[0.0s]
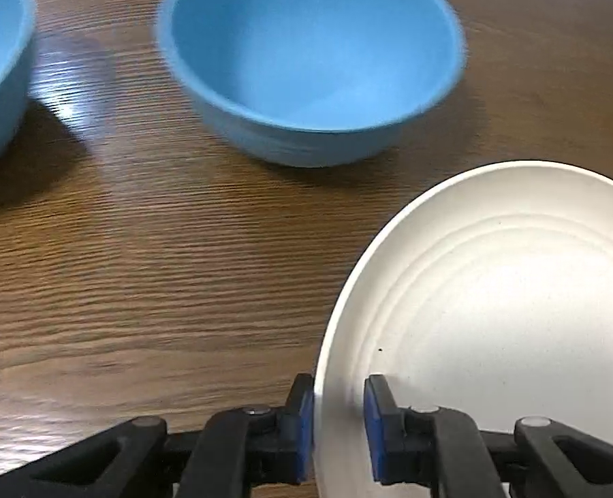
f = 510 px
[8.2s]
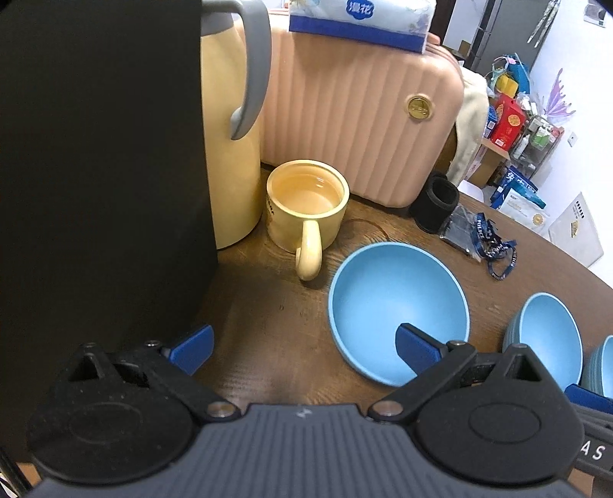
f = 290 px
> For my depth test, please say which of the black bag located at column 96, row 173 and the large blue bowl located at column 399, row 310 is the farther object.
The large blue bowl sits farther back.
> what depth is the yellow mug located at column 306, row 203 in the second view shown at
That's 0.359 m.
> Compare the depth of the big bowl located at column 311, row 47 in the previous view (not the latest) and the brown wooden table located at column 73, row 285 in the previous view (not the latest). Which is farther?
The big bowl, by depth.
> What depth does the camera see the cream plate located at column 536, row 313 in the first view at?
0.184 m.
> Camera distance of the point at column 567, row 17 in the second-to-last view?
Estimated at 0.375 m.
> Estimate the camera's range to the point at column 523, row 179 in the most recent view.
Looks like 1.452 m.
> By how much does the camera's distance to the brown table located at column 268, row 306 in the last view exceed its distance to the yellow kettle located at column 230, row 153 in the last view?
I'd say 0.079 m.
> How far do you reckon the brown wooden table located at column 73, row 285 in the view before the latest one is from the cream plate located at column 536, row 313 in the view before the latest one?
~0.213 m
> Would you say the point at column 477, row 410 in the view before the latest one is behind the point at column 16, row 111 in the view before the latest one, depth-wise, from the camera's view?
Nope.
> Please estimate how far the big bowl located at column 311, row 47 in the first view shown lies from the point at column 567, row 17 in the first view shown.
0.255 m or so.
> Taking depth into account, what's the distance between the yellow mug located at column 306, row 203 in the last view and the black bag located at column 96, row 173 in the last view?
Approximately 0.278 m.
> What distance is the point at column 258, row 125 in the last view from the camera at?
Approximately 0.267 m.
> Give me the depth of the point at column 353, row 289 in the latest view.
I'd estimate 0.300 m.
